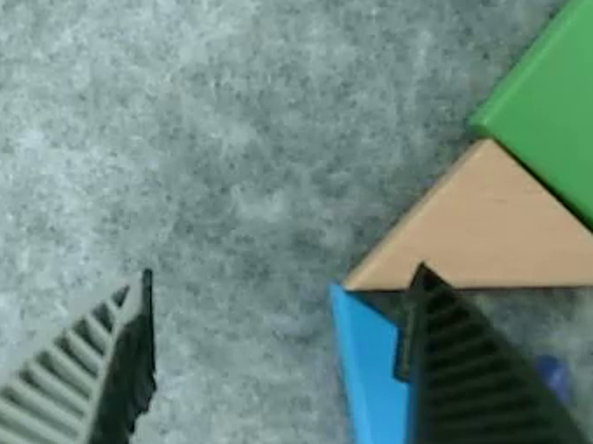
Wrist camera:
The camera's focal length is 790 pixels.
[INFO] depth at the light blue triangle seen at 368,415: 13.5 centimetres.
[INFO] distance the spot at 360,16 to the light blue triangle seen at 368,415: 6.8 centimetres.
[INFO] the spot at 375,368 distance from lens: 13.5 centimetres.
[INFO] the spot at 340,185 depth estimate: 13.8 centimetres.
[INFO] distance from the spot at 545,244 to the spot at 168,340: 6.6 centimetres.
